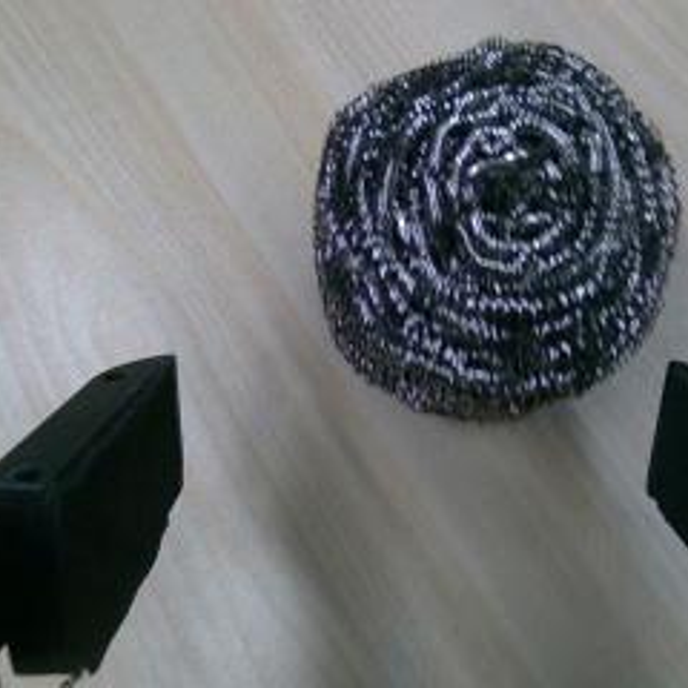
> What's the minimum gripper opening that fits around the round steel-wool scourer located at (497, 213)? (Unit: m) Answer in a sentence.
The round steel-wool scourer located at (497, 213) is roughly 0.058 m across.
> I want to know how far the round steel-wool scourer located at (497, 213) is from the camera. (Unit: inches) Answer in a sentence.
The z-distance from the camera to the round steel-wool scourer located at (497, 213) is 3.6 in.
